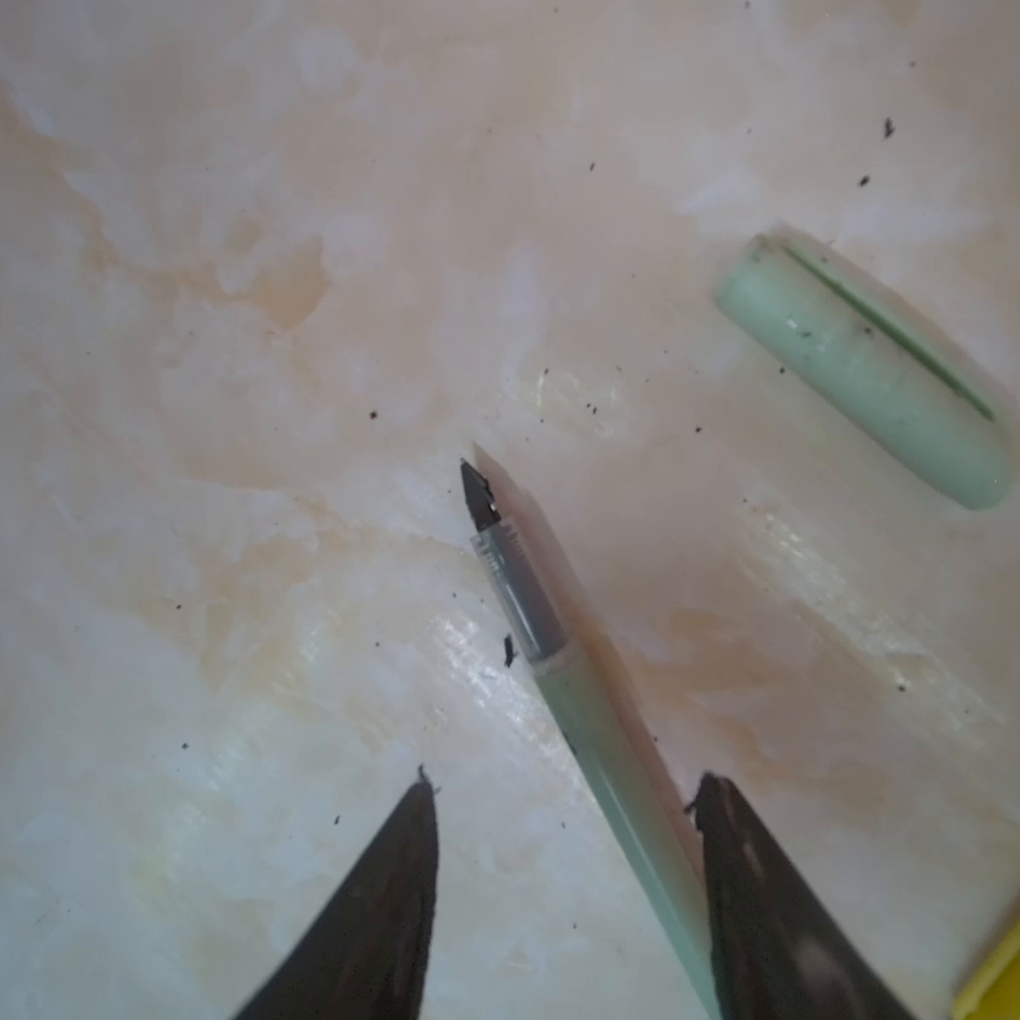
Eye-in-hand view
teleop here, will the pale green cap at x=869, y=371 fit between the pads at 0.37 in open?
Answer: no
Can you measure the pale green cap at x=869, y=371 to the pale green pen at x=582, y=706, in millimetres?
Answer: 78
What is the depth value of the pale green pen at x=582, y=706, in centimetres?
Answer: 11.3
